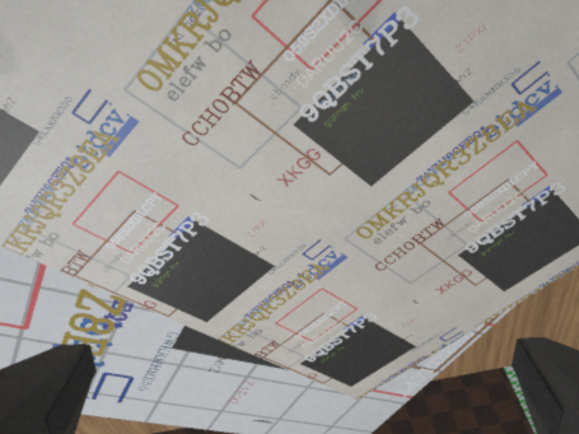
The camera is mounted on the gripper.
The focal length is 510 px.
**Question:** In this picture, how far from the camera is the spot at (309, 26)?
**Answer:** 15.6 centimetres or so.

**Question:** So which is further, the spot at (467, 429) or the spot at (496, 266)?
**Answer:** The spot at (467, 429) is farther.

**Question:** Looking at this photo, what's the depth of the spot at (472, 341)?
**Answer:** The depth is 27.8 centimetres.

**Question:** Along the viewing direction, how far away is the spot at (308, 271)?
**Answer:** That's 22.7 centimetres.

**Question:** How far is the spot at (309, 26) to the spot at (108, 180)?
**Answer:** Roughly 8.9 centimetres in a straight line.

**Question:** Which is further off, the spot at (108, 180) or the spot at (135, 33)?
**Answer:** The spot at (108, 180) is more distant.

